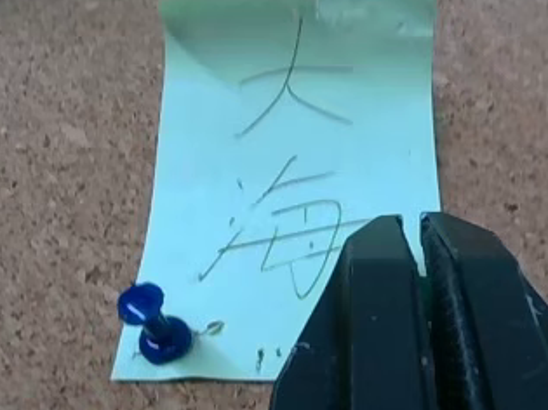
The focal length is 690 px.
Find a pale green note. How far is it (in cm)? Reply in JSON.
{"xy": [296, 115], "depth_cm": 13.4}
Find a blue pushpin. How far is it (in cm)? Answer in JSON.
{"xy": [166, 336], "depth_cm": 10.1}
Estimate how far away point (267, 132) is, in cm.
13.2
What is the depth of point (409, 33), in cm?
13.7
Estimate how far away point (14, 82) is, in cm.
14.8
